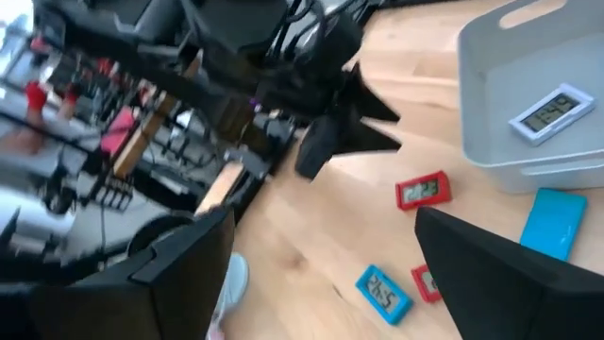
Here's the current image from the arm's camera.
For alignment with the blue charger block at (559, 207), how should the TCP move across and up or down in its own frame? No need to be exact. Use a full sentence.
To line the gripper up with the blue charger block at (559, 207) in its own frame, it should move 22 centimetres right and 7 centimetres down.

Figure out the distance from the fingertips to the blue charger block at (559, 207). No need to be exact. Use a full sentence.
From the fingertips, the distance to the blue charger block at (559, 207) comes to 28 centimetres.

